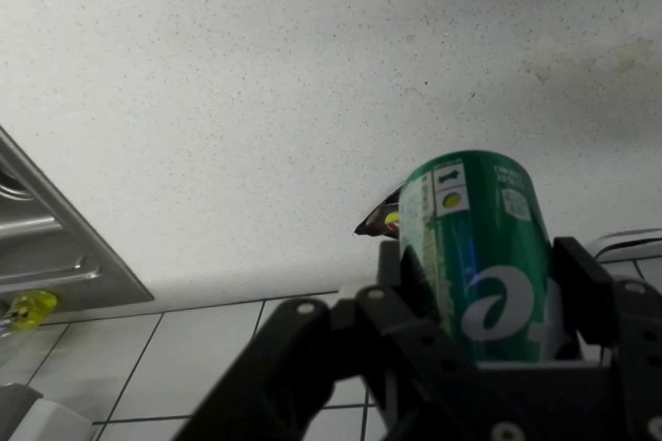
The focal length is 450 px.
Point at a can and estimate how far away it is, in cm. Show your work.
Position in the image: (477, 215)
Edges: (415, 256), (548, 256)
Size in pixels = 548 - 415 = 133 px
Actual size ≈ 4.4 cm
Distance from the camera = focal length · actual size / size in pixels = 450 · 4.4 / 133 = 14.9 cm
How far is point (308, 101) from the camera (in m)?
0.530
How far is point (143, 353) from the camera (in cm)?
76.0
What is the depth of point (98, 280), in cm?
76.4
